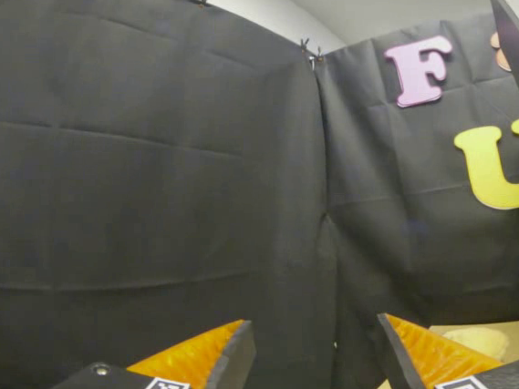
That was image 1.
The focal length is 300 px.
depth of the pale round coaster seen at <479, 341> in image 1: 44.2cm
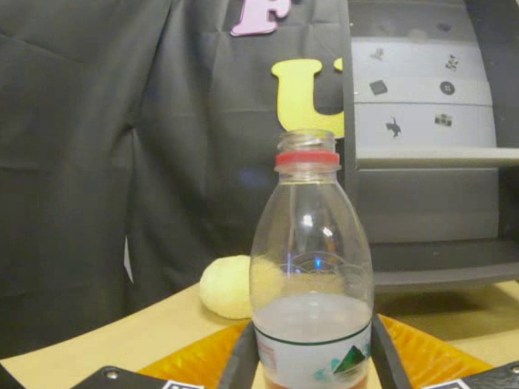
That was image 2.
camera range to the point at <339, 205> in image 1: 104.3cm
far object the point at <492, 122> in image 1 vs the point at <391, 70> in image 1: The point at <391, 70> in image 1
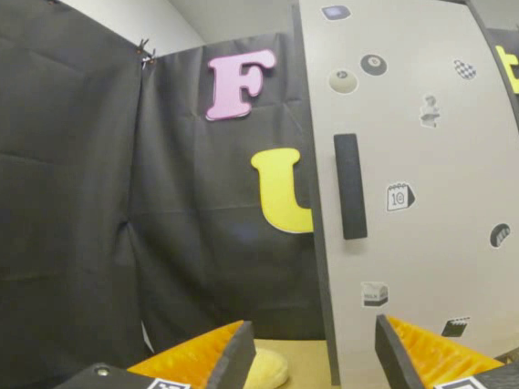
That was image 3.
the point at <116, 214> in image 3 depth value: 103.2cm
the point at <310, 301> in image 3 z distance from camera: 89.7cm
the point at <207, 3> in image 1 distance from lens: 94.4cm
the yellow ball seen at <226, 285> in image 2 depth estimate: 51.7cm
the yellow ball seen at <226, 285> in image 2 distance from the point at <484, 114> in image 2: 76.3cm
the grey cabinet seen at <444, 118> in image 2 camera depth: 59.6cm
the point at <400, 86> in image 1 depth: 96.0cm
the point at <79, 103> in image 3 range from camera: 92.3cm
